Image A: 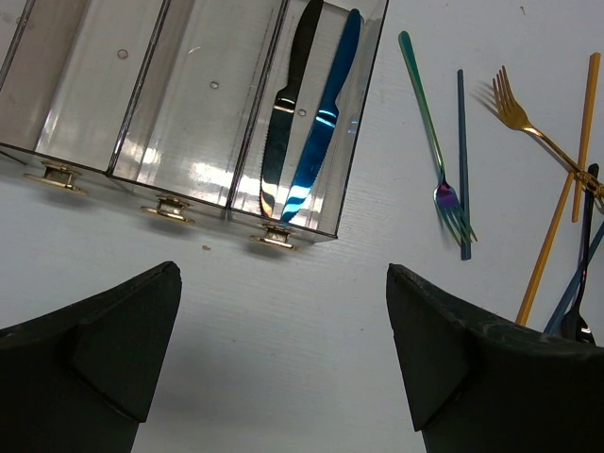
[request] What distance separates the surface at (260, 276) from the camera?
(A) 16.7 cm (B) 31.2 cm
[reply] (B) 31.2 cm
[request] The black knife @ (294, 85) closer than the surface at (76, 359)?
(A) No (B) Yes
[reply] (A) No
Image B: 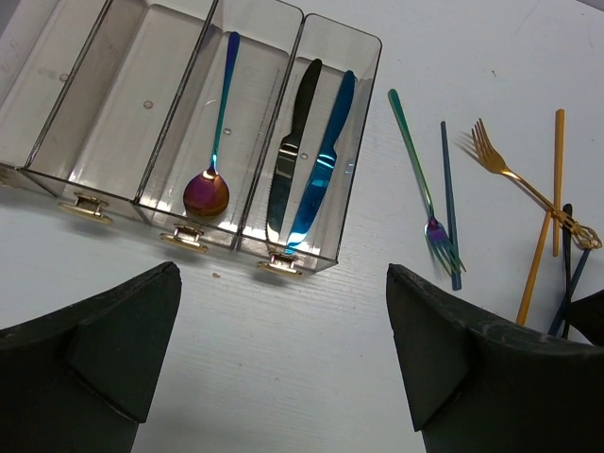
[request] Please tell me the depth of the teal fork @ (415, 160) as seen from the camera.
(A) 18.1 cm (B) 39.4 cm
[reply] (B) 39.4 cm
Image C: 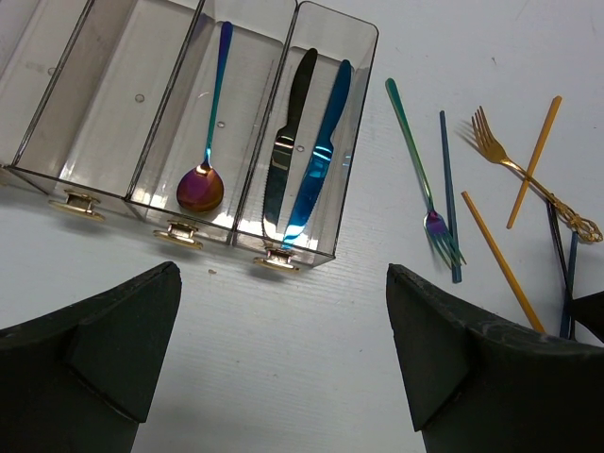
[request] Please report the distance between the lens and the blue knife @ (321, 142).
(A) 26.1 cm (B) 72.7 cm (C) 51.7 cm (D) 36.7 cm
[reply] (D) 36.7 cm
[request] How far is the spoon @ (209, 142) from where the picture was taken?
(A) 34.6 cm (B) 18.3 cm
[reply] (A) 34.6 cm
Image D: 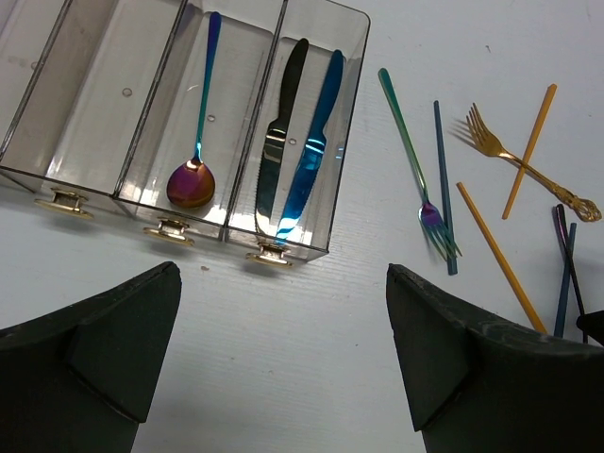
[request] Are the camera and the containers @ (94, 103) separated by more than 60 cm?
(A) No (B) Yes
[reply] (A) No
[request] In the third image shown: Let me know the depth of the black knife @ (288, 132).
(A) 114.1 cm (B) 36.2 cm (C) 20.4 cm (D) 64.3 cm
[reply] (B) 36.2 cm
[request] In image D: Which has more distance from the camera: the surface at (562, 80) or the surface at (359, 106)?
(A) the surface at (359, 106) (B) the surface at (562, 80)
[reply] (B) the surface at (562, 80)
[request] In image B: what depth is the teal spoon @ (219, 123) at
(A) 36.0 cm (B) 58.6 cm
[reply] (A) 36.0 cm
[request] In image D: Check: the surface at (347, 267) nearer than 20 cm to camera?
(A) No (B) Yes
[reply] (A) No
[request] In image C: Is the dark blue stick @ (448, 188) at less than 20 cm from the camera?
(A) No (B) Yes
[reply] (A) No
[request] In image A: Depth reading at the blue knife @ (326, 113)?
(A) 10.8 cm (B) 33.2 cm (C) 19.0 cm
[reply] (B) 33.2 cm
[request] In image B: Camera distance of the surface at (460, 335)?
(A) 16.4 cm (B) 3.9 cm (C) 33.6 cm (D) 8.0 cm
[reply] (D) 8.0 cm
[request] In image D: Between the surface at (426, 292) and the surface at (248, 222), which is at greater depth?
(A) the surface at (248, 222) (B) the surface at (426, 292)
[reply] (A) the surface at (248, 222)
